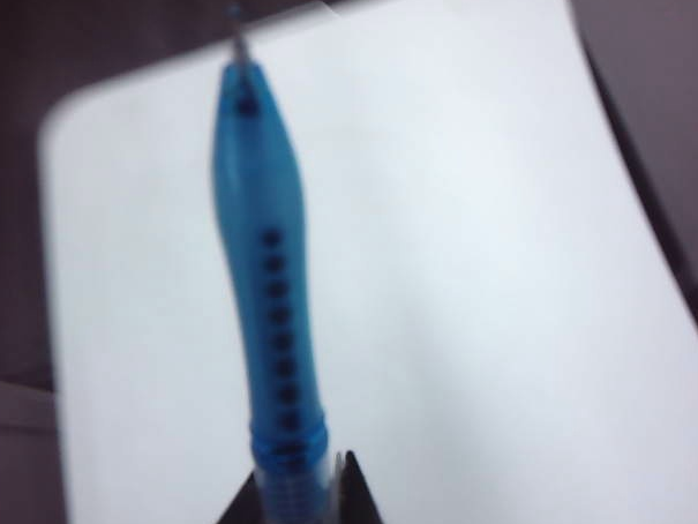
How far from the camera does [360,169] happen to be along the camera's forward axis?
0.43 m

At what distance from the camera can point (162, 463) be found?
0.37 m

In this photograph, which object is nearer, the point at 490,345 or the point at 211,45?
the point at 490,345

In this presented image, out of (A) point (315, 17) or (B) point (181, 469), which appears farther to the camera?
(A) point (315, 17)

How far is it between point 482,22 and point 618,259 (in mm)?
235

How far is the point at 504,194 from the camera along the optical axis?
1.314 feet

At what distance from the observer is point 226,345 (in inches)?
15.45

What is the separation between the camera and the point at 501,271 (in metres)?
0.38

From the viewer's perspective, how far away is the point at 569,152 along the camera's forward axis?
1.323 ft

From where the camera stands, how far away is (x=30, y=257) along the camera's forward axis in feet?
4.08

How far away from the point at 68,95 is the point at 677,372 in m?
1.51

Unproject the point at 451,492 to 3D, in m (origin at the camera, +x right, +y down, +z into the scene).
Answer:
(0.067, 0.149, 0.341)

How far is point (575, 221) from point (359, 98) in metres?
0.20

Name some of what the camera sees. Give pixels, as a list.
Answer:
- pen (264, 274)

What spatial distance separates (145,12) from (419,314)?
144.1 centimetres

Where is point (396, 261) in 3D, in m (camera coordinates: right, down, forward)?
(0.036, 0.000, 0.396)

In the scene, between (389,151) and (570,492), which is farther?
(389,151)

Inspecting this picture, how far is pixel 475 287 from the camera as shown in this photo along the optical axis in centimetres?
38.1
